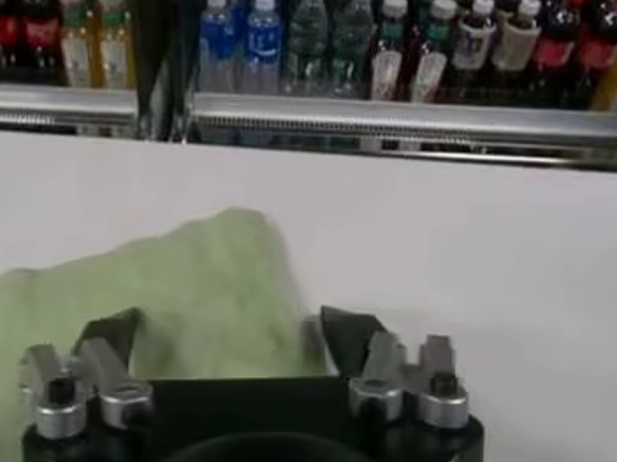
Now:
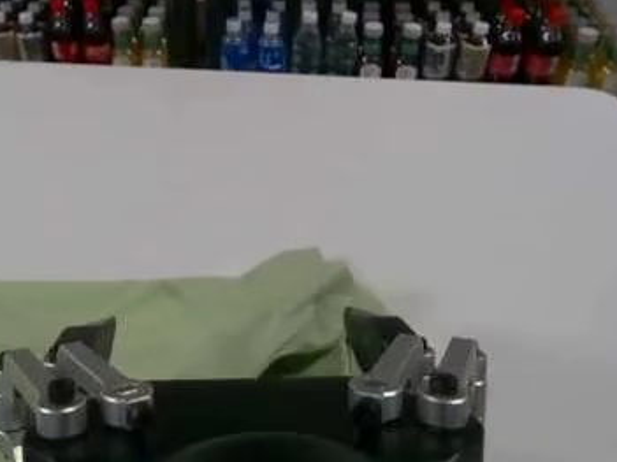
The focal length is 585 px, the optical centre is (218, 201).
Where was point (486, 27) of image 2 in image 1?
[535, 6]
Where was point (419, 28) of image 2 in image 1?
[452, 6]
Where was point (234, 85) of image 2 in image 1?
[255, 194]
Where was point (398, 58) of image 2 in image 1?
[422, 42]
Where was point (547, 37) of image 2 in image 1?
[611, 19]
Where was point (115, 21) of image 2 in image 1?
out of view
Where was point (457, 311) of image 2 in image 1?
out of view
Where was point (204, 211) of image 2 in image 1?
out of view
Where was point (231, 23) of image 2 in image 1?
out of view
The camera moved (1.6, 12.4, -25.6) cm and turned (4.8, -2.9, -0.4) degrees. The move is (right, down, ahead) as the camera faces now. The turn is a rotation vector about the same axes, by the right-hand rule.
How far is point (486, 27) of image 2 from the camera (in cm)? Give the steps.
Same point in image 1: (535, 6)
Lens distortion: small
With the camera's turn undone = (535, 6) rotated by (-4.8, 2.9, 0.4) degrees = (567, 57)
Shift in x = 567 - 486 = 81 px
Pixels from centre = 567 - 218 = 349 px
Depth = (focal length * move right - pixels from centre * move ahead) / shift = (585 * 1.6 - 349 * (-25.6)) / 81 = (936 - (-8934.4)) / 81 = 9870.4 / 81 = 121.9 cm
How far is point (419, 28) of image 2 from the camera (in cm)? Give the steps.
Same point in image 1: (452, 6)
Lens distortion: small
With the camera's turn undone = (452, 6) rotated by (-4.8, 2.9, 0.4) degrees = (482, 57)
Shift in x = 482 - 419 = 63 px
Pixels from centre = 482 - 218 = 264 px
Depth = (focal length * move right - pixels from centre * move ahead) / shift = (585 * 1.6 - 264 * (-25.6)) / 63 = (936 - (-6758.4)) / 63 = 7694.4 / 63 = 122.1 cm
